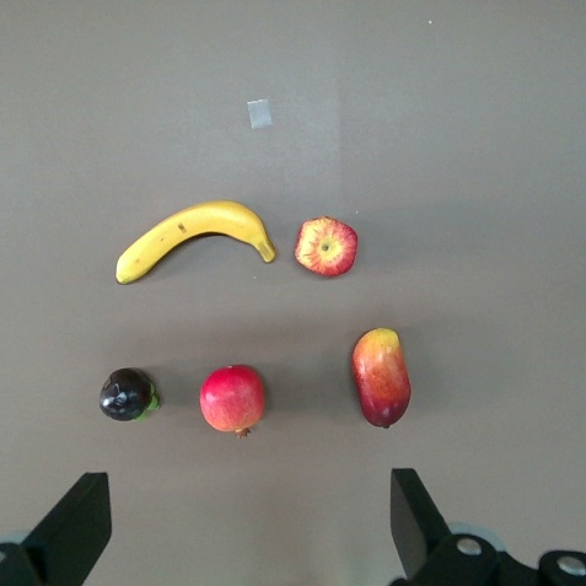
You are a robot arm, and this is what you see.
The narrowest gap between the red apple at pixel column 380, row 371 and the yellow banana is 14 cm.
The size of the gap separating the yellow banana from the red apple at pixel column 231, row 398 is 12 cm.
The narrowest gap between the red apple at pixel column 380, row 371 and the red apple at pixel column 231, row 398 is 11 cm.
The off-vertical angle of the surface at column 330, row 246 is 84°.
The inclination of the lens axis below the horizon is 80°.
